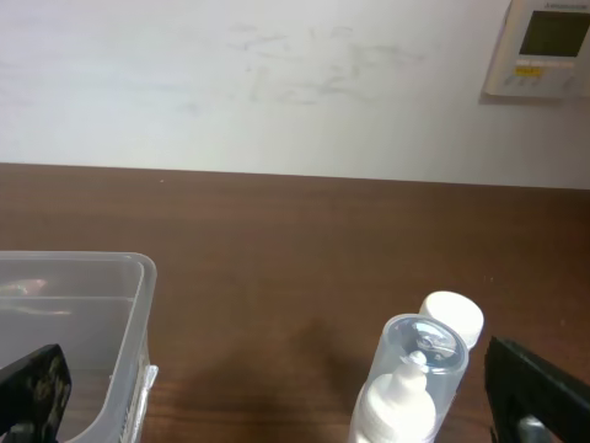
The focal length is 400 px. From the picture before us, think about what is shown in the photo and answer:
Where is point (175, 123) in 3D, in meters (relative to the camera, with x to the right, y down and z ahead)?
(-0.179, -0.145, 0.578)

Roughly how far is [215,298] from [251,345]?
0.214 ft

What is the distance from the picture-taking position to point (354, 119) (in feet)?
1.972

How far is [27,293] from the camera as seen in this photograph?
243mm

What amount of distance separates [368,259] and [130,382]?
0.315 metres

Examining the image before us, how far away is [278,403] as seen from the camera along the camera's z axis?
27.8 centimetres

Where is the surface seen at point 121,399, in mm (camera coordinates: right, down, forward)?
(-72, 74, 159)

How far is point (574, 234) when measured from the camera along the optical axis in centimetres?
54.4

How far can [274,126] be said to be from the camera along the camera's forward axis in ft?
1.957

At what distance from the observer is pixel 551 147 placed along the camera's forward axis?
2.105ft

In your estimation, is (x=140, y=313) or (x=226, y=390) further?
(x=226, y=390)

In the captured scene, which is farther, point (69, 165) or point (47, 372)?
point (69, 165)

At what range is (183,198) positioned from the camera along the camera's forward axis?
0.528 m

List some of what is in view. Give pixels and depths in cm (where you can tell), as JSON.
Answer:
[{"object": "white cap", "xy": [455, 313], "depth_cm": 21.2}, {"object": "clear-capped bottle", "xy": [405, 388]}]

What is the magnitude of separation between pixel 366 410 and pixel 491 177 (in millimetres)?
575

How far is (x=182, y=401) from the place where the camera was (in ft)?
0.883

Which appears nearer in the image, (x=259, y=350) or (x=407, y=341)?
(x=407, y=341)

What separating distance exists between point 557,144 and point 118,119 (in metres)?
0.663
